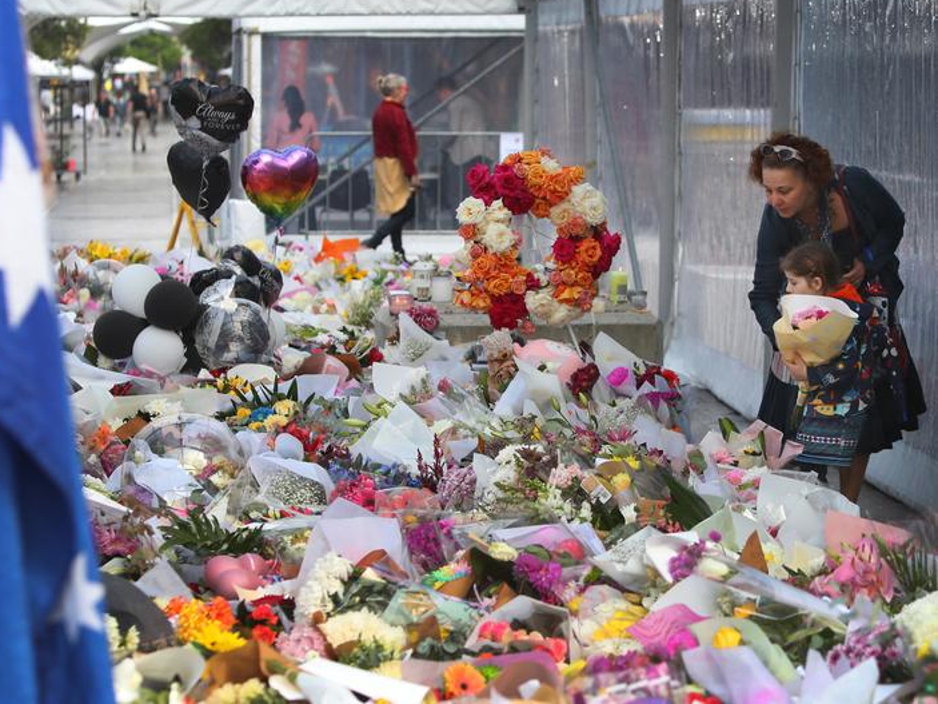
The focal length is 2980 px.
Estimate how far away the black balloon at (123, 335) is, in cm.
1271.9
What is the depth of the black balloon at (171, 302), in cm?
1244.4
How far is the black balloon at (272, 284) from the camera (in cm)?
1345.2
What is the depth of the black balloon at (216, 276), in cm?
1307.0
